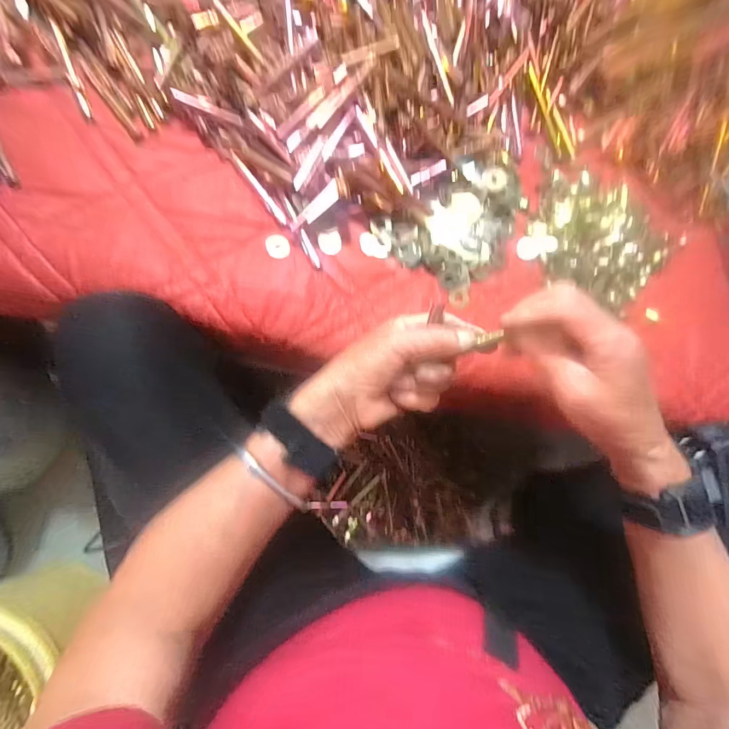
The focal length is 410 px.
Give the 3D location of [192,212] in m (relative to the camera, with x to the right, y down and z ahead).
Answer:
(-0.164, -0.145, 0.389)

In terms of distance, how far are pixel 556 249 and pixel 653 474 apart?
0.26 meters

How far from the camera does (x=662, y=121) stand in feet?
1.54

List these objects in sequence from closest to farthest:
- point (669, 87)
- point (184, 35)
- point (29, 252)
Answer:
point (29, 252), point (184, 35), point (669, 87)

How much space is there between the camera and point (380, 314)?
1.307ft

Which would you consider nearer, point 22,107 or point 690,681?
point 690,681

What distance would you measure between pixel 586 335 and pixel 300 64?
1.132 ft

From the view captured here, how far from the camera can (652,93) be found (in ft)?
1.54

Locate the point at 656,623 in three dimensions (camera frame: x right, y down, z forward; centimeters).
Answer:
(21.2, 18.8, 29.6)

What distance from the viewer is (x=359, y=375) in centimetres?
29.3

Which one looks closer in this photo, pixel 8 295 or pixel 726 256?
pixel 8 295

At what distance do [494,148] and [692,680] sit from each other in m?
0.49

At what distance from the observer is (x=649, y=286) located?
0.45m

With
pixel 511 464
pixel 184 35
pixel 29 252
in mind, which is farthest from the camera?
pixel 511 464

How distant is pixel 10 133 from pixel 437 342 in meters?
0.42

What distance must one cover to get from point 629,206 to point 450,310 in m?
0.26

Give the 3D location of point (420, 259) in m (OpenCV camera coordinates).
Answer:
(0.056, -0.105, 0.410)

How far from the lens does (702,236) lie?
47.5cm

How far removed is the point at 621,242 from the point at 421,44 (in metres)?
0.29

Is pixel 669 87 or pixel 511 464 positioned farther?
pixel 511 464

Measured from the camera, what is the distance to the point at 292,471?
293mm

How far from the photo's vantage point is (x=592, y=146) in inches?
19.35

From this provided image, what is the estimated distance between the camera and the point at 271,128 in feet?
1.26
